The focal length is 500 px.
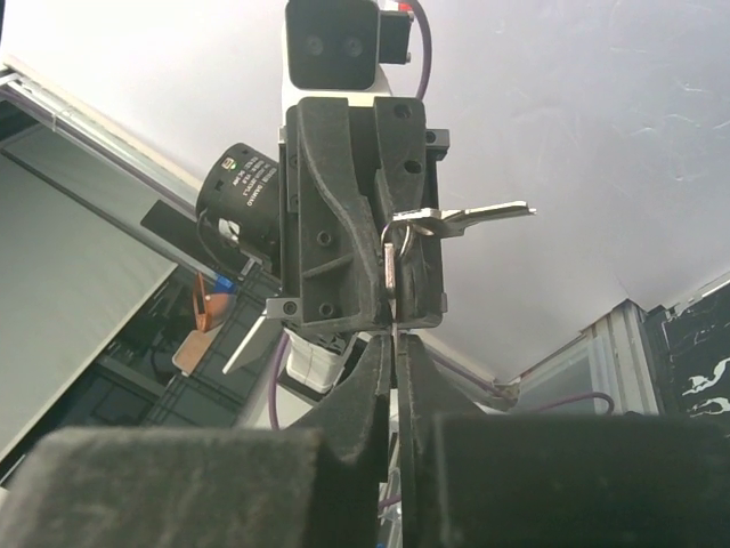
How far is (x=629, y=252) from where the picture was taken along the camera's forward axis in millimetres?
674

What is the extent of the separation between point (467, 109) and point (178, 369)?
2.110m

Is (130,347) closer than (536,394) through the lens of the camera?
No

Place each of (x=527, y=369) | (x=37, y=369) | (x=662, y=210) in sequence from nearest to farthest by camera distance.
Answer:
(x=662, y=210) < (x=527, y=369) < (x=37, y=369)

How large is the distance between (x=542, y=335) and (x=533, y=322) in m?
0.034

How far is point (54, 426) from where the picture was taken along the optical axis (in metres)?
2.511

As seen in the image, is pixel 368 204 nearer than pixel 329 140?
Yes

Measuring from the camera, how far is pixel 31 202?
9.935 ft

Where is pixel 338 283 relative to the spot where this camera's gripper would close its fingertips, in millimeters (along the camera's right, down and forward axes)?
(-14, -15, 53)

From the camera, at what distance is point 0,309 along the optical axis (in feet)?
8.792

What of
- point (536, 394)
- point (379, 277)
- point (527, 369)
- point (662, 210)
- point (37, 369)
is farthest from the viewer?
point (37, 369)

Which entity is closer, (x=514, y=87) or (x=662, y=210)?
(x=514, y=87)

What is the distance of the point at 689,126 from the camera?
1.810ft

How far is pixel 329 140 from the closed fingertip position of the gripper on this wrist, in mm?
92

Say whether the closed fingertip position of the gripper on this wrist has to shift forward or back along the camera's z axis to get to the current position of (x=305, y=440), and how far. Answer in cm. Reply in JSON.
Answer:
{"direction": "back", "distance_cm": 11.4}

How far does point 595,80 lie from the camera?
551 millimetres

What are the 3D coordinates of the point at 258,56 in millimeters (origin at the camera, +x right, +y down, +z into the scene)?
(-132, -271, 630)

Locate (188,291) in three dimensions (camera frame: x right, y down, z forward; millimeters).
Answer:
(-1081, 110, 3143)

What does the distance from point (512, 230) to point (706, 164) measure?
25.2cm

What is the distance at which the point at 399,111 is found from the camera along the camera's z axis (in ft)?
0.711

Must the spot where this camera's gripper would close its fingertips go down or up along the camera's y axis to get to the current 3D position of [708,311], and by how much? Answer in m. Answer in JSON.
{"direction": "down", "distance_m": 0.028}

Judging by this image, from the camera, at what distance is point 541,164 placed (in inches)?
24.82

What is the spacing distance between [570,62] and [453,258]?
1.049 ft

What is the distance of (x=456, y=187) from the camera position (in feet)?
2.239

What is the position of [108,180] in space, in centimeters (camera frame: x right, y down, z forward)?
(-161.7, -58.9, 326.1)

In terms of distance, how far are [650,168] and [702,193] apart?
7.6 cm

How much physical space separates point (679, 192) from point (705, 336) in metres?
0.185
